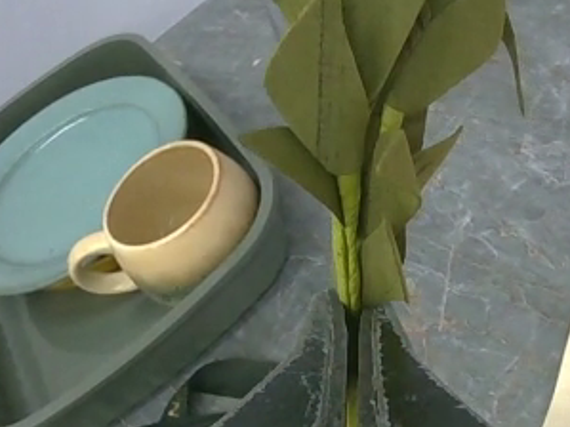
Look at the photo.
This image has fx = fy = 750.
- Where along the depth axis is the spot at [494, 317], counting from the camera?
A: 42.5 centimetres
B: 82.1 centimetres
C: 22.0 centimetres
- A
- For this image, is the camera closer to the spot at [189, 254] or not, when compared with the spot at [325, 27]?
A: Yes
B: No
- B
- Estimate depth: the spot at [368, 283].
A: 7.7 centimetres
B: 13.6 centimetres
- B
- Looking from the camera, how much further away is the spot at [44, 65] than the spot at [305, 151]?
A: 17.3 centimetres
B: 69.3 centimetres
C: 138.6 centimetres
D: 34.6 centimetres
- B
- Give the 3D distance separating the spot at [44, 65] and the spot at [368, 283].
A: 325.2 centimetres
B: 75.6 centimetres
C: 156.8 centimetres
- B
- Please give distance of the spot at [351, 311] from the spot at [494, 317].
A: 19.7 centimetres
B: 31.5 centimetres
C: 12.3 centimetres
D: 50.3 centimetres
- B
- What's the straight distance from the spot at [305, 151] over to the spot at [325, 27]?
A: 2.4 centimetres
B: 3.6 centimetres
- A
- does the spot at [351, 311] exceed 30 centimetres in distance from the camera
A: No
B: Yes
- A
